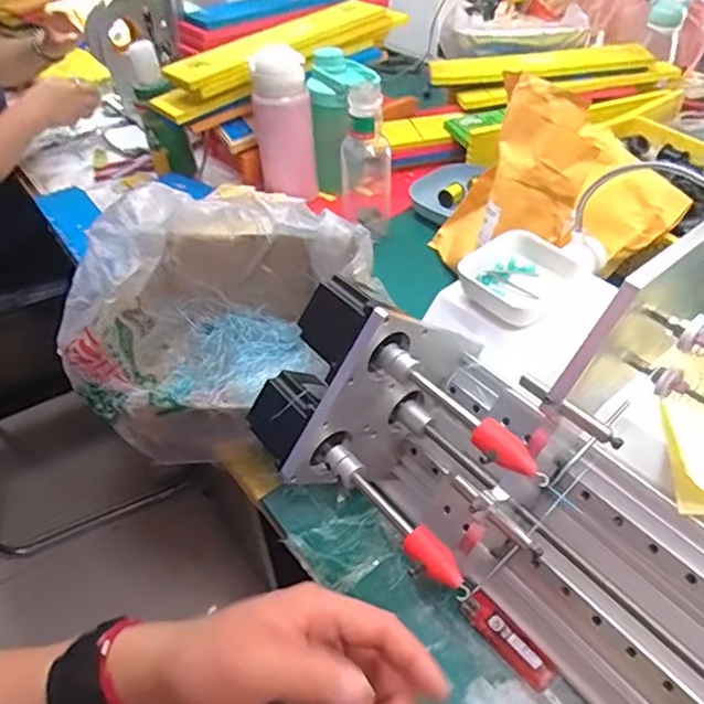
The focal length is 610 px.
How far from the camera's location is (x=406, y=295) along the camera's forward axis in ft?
2.68

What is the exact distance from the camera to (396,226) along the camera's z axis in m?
0.84

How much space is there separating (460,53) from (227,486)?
0.96 meters

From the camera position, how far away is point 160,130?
89.9 centimetres

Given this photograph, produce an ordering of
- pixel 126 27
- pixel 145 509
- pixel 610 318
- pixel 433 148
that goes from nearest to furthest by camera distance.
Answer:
pixel 610 318 < pixel 433 148 < pixel 126 27 < pixel 145 509

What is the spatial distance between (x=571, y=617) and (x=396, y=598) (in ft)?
0.44

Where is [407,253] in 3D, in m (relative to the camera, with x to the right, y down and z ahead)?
(0.074, -0.132, 0.820)

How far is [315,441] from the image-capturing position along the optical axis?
42.7 cm

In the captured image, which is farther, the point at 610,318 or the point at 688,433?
the point at 688,433

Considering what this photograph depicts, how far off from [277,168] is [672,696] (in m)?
0.77

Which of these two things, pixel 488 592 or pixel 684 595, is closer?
pixel 684 595

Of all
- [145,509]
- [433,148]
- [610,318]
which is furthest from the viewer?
[145,509]

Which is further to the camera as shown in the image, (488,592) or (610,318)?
(488,592)

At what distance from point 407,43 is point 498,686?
1184 millimetres

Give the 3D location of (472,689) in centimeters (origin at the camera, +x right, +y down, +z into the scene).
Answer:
(8.5, 23.8, 43.3)

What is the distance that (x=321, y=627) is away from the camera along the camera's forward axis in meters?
0.34

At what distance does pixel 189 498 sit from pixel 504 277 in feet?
3.38

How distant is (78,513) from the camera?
138.7 centimetres

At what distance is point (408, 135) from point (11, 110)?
0.66 metres

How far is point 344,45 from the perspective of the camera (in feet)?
3.07

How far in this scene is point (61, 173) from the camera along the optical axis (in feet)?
3.26

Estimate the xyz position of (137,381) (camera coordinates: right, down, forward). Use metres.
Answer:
(-0.208, 0.028, 0.595)

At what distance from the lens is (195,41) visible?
92.1 centimetres
